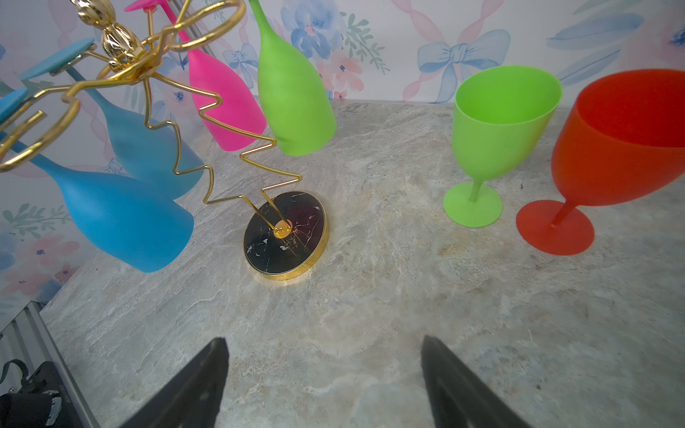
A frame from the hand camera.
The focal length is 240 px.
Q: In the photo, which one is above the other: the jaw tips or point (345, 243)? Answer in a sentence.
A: Point (345, 243) appears above the jaw tips in the photo.
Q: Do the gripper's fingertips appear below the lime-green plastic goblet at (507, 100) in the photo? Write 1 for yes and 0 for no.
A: 1.
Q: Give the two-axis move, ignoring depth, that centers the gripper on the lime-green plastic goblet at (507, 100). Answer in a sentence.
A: The move is 19.9 cm right and 7.4 cm up.
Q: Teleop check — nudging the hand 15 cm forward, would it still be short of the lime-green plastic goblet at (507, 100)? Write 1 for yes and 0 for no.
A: 1
